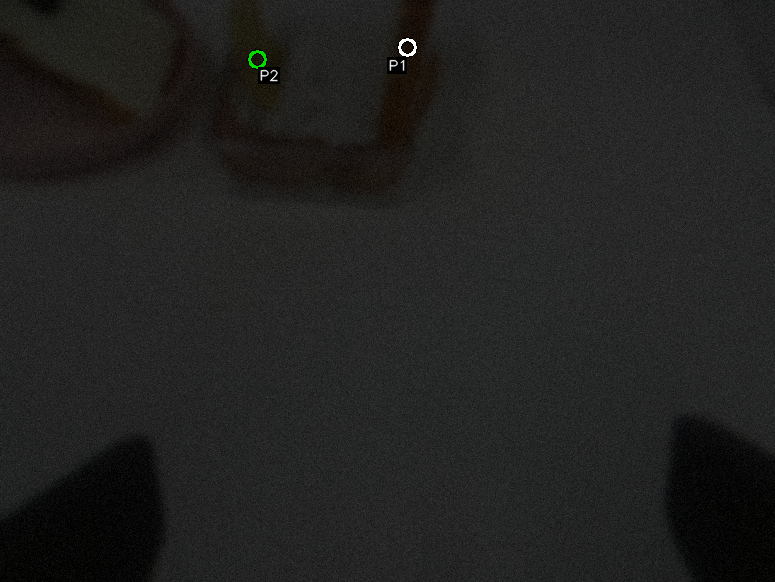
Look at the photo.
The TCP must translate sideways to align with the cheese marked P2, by 97mm left.
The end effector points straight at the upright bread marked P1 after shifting 10mm right and 68mm up.
